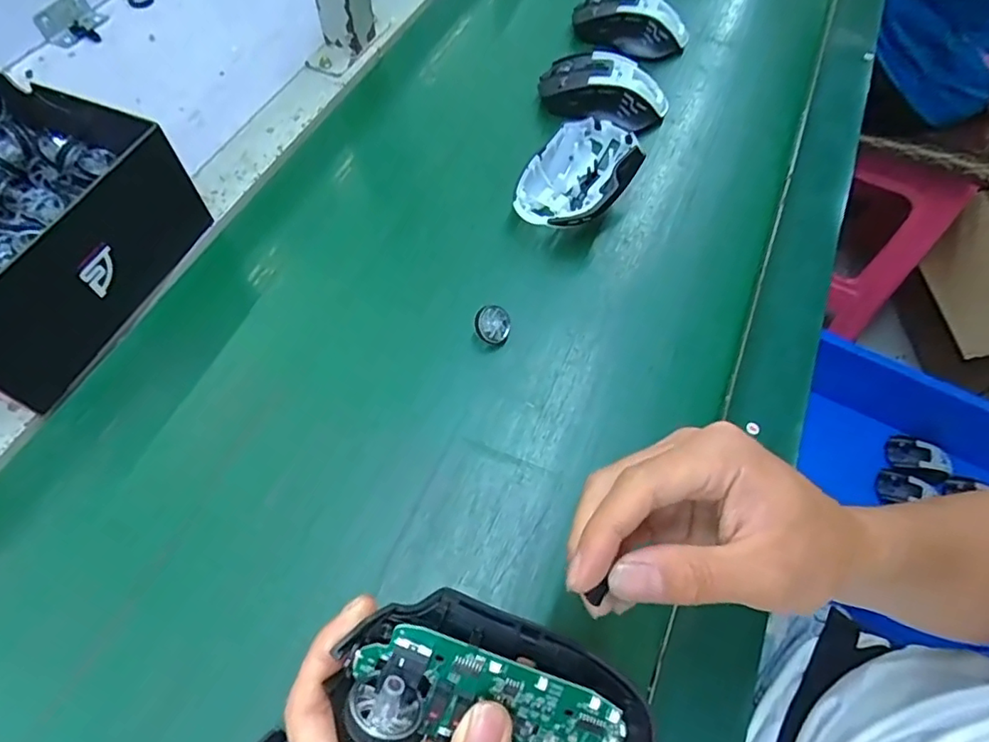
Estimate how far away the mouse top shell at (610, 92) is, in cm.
51.7
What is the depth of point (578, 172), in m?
0.43
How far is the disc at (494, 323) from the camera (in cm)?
39.5
